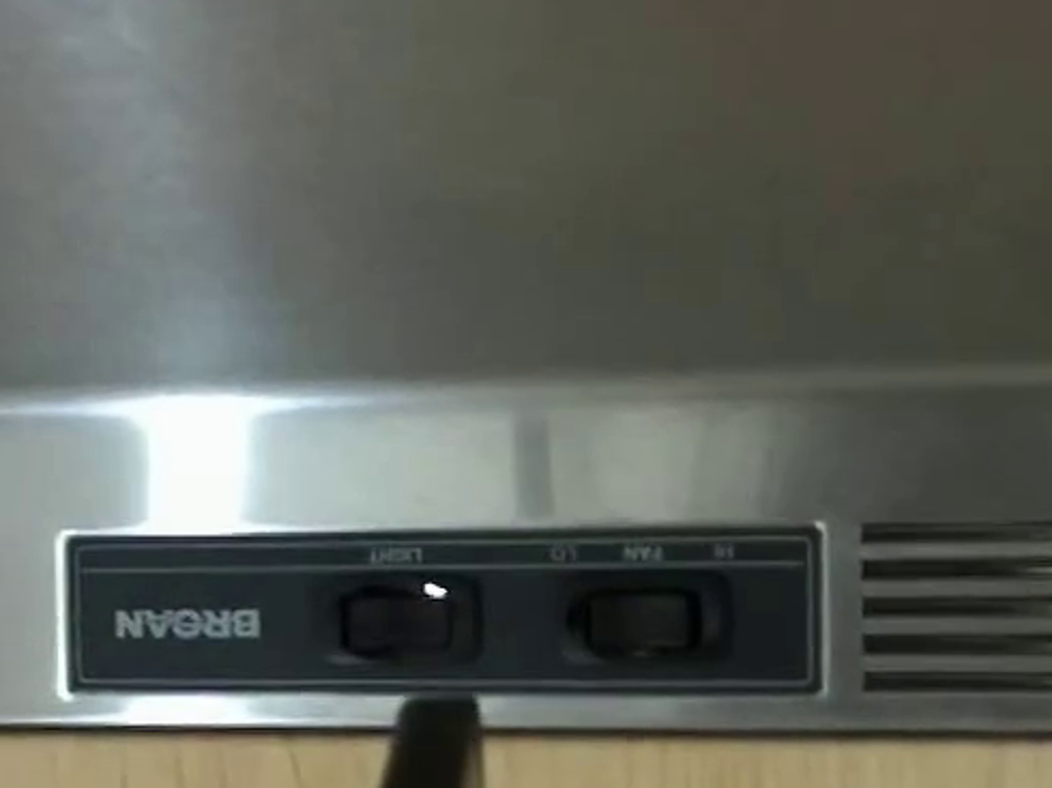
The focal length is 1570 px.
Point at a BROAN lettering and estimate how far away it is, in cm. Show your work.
Position in the image: (185, 623)
Edges: (114, 624), (260, 624)
Apparent size = 260 - 114 = 146 px
Actual size ~ 2.9 cm
Distance from the camera = focal length * actual size / apparent size = 1570 * 2.9 / 146 = 31.2 cm
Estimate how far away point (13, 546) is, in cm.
30.5
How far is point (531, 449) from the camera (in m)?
0.286
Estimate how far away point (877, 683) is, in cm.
27.7
